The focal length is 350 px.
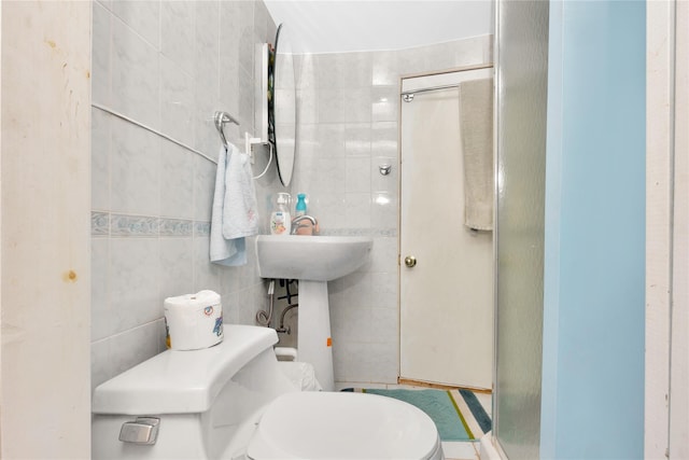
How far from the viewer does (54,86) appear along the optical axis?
44 centimetres

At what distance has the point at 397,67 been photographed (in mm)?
2012

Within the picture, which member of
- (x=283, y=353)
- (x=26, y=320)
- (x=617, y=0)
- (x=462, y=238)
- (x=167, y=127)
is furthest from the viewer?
(x=462, y=238)

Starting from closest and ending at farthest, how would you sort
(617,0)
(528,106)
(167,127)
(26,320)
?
(26,320) → (617,0) → (528,106) → (167,127)

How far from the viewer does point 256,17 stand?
161 cm

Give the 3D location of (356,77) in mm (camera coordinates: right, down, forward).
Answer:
(72, -895, 2033)

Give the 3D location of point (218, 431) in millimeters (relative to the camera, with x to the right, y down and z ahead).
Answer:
(-299, 476, 821)

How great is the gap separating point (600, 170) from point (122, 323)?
1.03 metres

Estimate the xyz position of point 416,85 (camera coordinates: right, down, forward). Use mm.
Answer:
(411, -829, 1996)

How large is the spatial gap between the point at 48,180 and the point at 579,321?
2.73 feet

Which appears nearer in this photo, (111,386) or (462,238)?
(111,386)

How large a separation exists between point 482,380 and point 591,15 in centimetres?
179

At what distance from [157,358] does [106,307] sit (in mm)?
175

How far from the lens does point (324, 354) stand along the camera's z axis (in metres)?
1.60

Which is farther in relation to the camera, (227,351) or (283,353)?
(283,353)

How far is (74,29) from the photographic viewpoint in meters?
0.47

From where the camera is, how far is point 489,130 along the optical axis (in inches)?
71.9

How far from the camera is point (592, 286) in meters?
0.61

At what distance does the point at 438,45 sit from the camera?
6.40 ft

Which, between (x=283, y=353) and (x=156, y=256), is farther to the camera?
(x=283, y=353)

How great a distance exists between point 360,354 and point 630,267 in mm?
1634

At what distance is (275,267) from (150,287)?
2.28 feet

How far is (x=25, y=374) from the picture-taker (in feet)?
1.31
